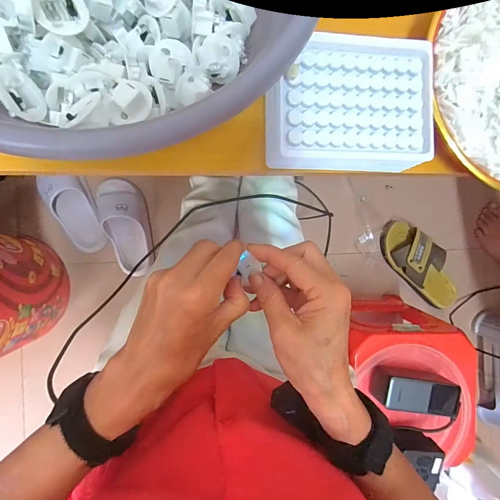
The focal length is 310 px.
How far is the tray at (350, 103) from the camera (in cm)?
25.7
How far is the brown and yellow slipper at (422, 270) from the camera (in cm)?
81.4
